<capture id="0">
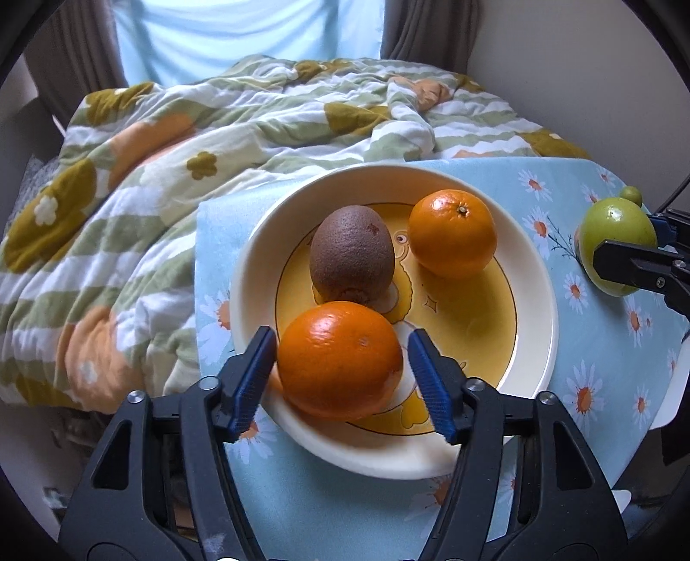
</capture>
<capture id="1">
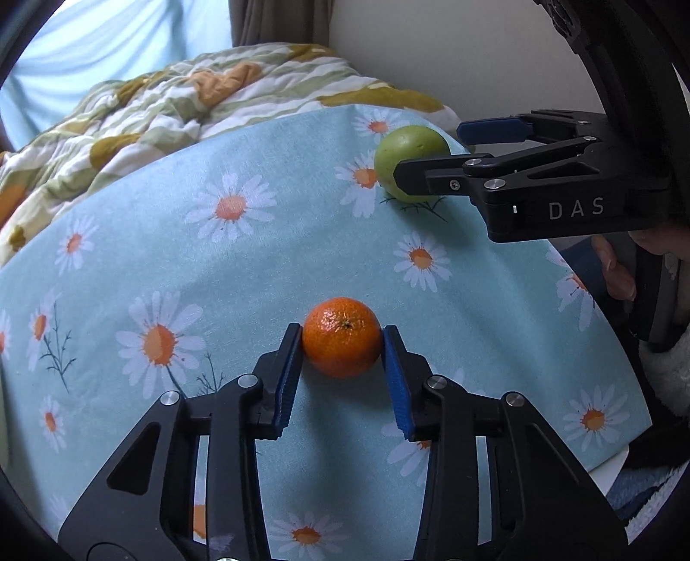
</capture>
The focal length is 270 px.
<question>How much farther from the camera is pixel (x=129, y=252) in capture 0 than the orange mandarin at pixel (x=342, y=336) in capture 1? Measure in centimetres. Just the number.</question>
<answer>28.3</answer>
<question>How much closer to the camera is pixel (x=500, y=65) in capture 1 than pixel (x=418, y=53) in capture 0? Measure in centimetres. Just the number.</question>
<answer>60.1</answer>
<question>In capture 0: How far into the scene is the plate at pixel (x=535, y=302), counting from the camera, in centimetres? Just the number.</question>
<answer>14.4</answer>
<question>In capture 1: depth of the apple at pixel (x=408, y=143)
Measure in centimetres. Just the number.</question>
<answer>14.5</answer>
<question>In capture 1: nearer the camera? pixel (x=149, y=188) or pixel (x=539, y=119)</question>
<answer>pixel (x=539, y=119)</answer>
